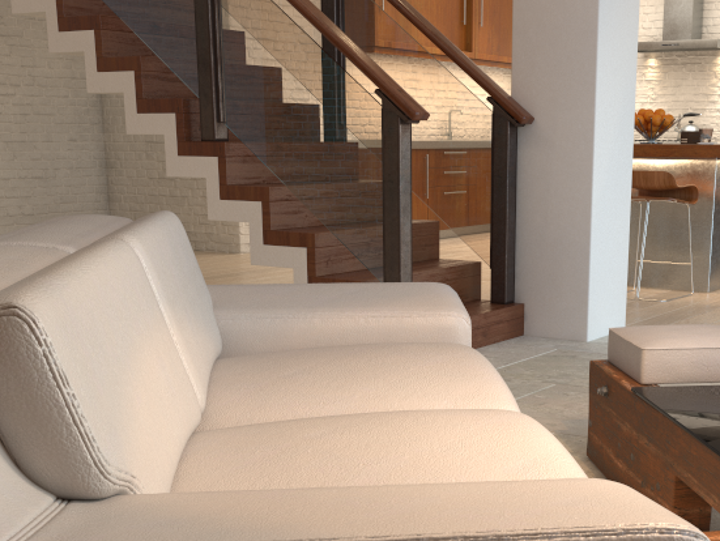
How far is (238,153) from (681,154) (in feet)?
9.31

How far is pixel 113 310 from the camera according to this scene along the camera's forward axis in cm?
181

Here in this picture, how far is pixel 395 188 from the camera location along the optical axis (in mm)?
4822

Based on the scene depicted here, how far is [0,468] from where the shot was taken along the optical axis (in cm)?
136

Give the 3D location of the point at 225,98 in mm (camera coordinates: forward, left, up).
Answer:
(5380, 593, 752)

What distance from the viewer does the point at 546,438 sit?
6.43ft

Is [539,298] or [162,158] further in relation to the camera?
[162,158]

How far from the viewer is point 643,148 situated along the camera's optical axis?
22.9 feet

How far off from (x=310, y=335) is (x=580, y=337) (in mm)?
2638

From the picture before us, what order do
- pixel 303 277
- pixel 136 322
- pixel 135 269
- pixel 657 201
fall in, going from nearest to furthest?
pixel 136 322, pixel 135 269, pixel 303 277, pixel 657 201

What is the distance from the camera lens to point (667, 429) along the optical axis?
265cm

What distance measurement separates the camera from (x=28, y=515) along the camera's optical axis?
4.26 feet

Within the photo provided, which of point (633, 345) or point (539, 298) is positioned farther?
point (539, 298)

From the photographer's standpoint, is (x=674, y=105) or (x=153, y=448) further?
(x=674, y=105)

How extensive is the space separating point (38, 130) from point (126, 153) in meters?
0.76

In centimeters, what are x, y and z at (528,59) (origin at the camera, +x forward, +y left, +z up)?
(550, -80, 97)

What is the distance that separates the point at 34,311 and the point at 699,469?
155cm

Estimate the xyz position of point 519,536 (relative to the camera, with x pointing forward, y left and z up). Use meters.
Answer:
(1.21, -0.17, -0.29)

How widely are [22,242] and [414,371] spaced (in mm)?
856

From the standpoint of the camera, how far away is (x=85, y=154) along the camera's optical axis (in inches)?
412

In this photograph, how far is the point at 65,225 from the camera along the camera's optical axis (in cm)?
274

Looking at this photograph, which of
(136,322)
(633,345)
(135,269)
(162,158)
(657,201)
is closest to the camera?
(136,322)

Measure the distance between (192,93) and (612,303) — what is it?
2.30 m
